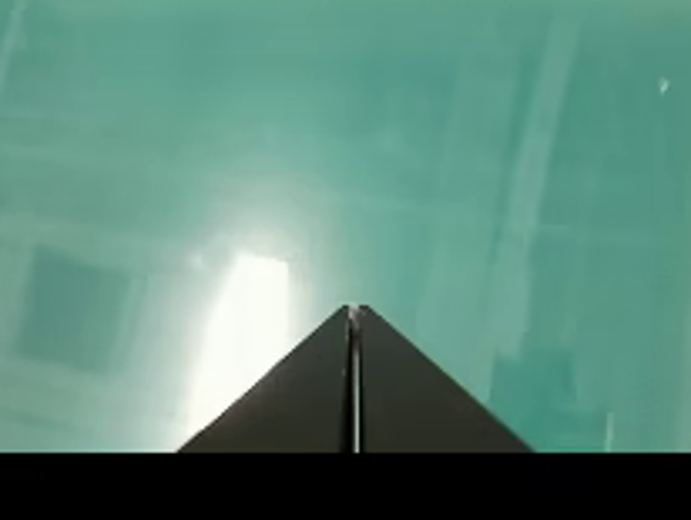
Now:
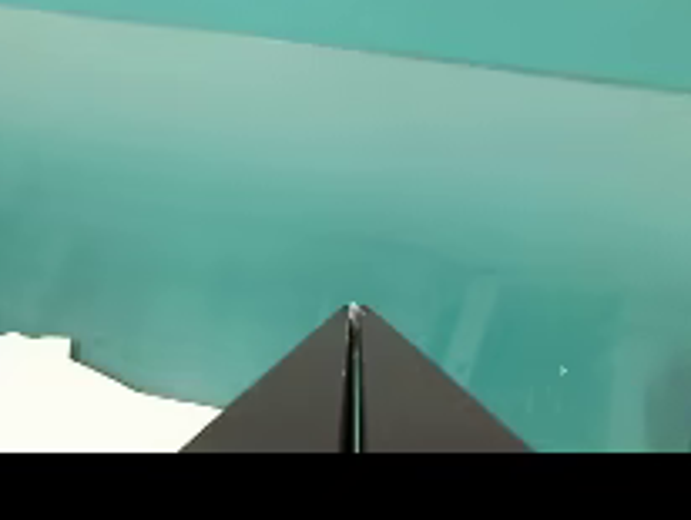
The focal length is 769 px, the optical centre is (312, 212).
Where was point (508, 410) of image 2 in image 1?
[575, 159]
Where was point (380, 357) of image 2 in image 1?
on the gripper
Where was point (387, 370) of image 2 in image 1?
on the gripper
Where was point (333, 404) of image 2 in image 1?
on the gripper
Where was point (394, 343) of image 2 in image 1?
on the gripper
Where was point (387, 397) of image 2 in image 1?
on the gripper
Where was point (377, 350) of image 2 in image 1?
on the gripper
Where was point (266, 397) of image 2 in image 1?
on the gripper
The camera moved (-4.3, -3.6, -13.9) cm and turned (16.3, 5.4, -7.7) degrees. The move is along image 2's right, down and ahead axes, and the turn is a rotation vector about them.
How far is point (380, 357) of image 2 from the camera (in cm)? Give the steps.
Match in image 1: it moves with the camera, so can't triangulate
Depth: about 14.0 cm
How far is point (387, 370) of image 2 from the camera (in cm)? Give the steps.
Match in image 1: it moves with the camera, so can't triangulate
Depth: about 13.4 cm
